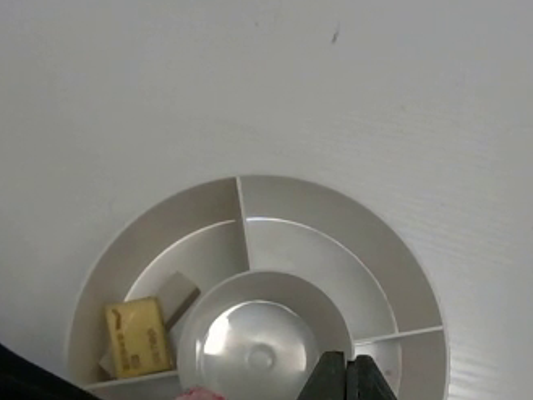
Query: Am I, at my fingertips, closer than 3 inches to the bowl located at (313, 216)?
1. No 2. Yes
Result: 1. No
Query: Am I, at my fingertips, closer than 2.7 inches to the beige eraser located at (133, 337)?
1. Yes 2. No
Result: 2. No
